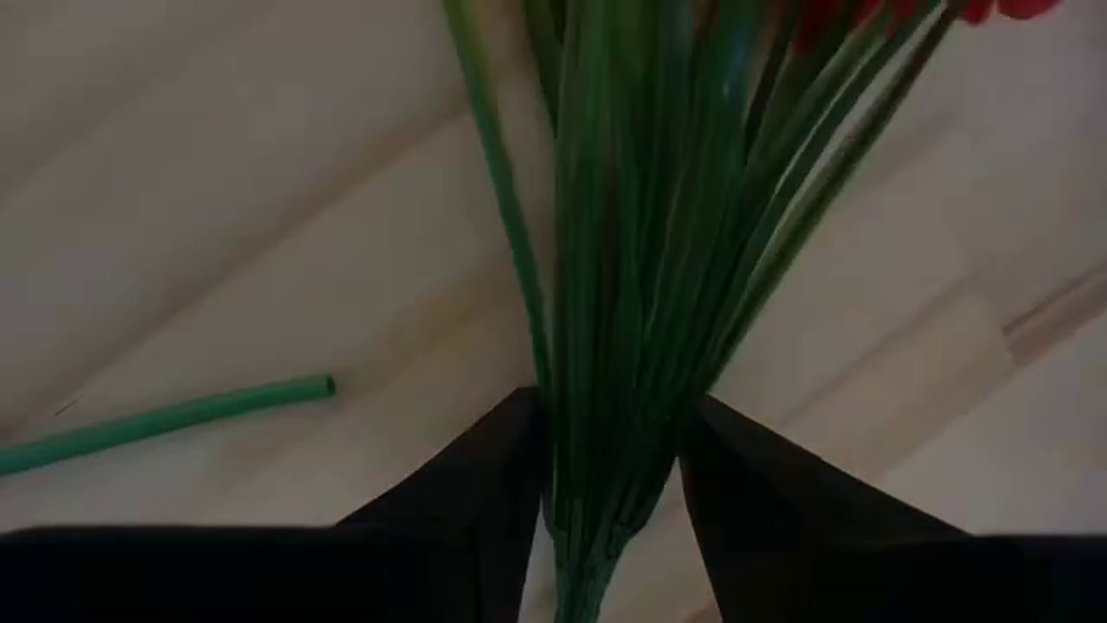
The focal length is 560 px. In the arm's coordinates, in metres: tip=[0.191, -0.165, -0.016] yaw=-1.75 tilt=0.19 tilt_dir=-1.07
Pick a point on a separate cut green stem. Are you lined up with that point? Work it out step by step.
Separate cut green stem: at (165, 424)
Going straight down, the gripper lands at: (612, 409)
Error right in the image ~ -0.078 m
Error up in the image ~ 0.003 m
Image right, in the arm's axes = (cos(yaw), sin(yaw)) = (cos(-1.75), sin(-1.75)) = (-0.178, -0.984)
Image up, in the arm's axes = (-sin(yaw), cos(yaw)) = (0.984, -0.178)
Move = error right * image right + error up * image up = -0.078 * (-0.178, -0.984) + 0.003 * (0.984, -0.178) = (0.017, 0.076) m
New position = tip + move = (0.191, -0.165) + (0.017, 0.076) = (0.208, -0.089) m
Distance to move = sqrt(0.017**2 + 0.076**2) = 0.078 m
Lined up (within 0.02 m)? 0.078 >= 0.02, so no
